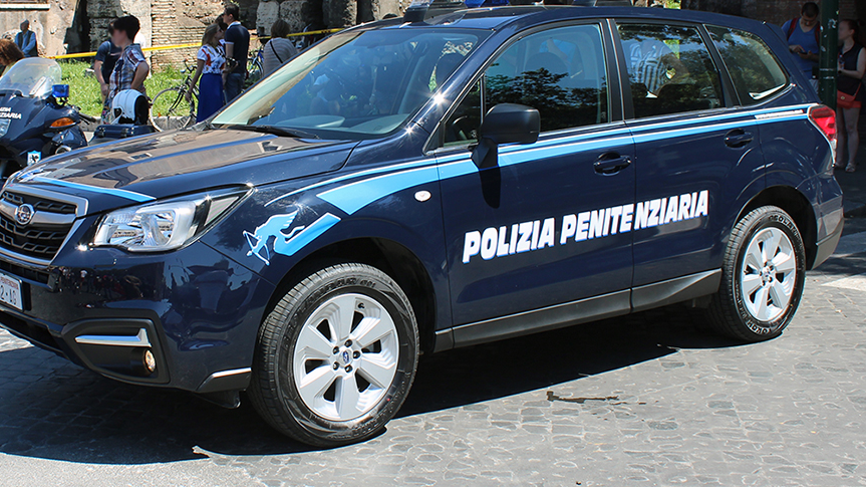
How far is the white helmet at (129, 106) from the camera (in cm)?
771.1
